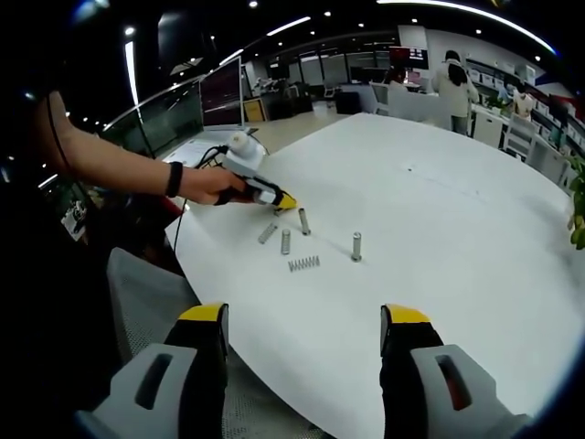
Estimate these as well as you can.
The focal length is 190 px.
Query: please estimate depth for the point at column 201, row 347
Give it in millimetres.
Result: 60 mm
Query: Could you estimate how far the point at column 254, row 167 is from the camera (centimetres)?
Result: 33.5 cm
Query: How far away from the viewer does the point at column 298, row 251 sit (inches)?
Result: 13.6 in
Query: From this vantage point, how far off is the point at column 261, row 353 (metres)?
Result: 0.220 m
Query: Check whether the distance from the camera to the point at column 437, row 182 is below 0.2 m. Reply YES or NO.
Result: NO
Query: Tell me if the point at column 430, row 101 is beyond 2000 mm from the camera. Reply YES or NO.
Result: NO
